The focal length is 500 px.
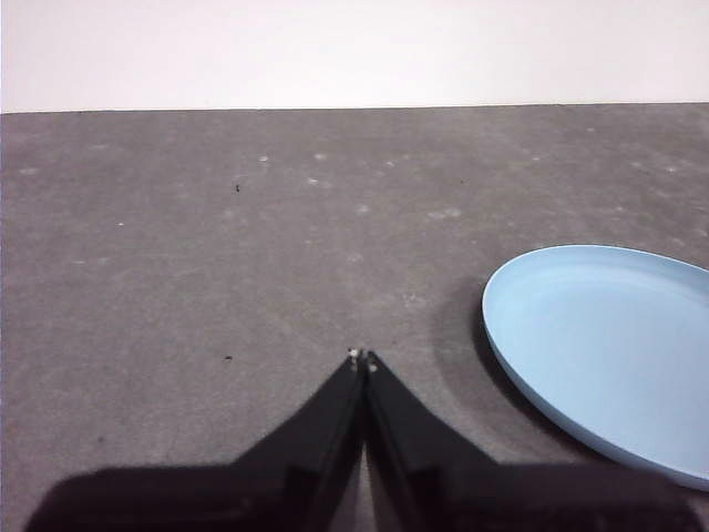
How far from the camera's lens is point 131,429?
0.831 feet

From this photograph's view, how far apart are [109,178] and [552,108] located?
0.651 m

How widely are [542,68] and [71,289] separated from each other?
0.726 m

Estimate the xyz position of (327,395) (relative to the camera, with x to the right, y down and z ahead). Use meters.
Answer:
(-0.007, 0.026, 0.104)

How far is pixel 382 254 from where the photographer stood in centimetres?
40.7

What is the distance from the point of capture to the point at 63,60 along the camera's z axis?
0.657 meters

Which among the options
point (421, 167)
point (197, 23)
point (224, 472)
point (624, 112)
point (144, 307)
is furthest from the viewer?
point (624, 112)

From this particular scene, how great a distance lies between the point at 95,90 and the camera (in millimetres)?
683

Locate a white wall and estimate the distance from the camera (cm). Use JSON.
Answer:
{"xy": [355, 50], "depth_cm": 71.9}

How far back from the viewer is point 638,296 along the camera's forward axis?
0.361m

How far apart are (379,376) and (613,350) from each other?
25.2 cm

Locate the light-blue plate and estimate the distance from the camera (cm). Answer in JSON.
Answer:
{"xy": [603, 345], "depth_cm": 31.7}

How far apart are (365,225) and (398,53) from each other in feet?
1.305

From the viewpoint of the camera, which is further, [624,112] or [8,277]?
[624,112]

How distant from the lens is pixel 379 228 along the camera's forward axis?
44.4 centimetres

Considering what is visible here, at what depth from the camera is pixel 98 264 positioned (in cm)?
37.6

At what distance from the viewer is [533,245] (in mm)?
433

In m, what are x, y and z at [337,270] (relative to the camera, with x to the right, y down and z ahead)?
(-0.020, 0.003, 0.383)

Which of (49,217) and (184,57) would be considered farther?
(184,57)

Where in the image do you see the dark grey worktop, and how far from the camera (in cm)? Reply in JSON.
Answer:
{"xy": [222, 222], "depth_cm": 44.0}
